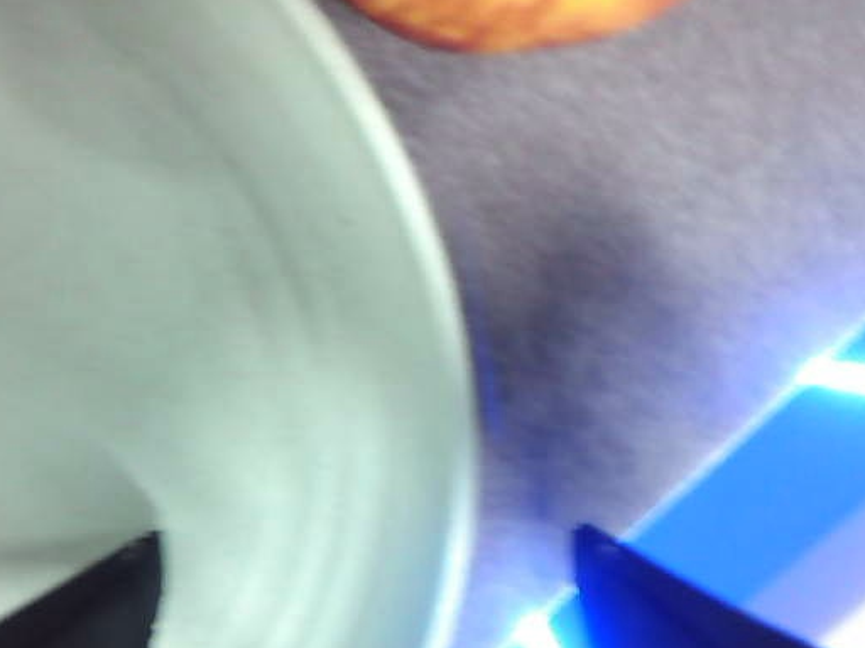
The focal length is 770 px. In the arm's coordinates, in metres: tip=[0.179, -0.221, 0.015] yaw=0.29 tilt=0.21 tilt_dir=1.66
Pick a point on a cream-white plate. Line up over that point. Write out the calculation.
Cream-white plate: at (139, 296)
Going straight down, the gripper lands at: (370, 554)
Error right in the picture ≈ -0.038 m
Error up in the picture ≈ 0.046 m
Picture right, in the arm's axes = (cos(yaw), sin(yaw)) = (cos(0.29), sin(0.29)) = (0.958, 0.286)
Picture up, in the arm's axes = (-sin(yaw), cos(yaw)) = (-0.286, 0.958)
Move = error right · picture right + error up · picture up = -0.038 · (0.958, 0.286) + 0.046 · (-0.286, 0.958) = (-0.050, 0.033) m
New position = tip + move = (0.179, -0.221) + (-0.050, 0.033) = (0.129, -0.188) m
Distance to move = √((-0.050)² + 0.033²) = 0.060 m
Lined up already (within 0.02 m)? 0.060 ≥ 0.02, so no
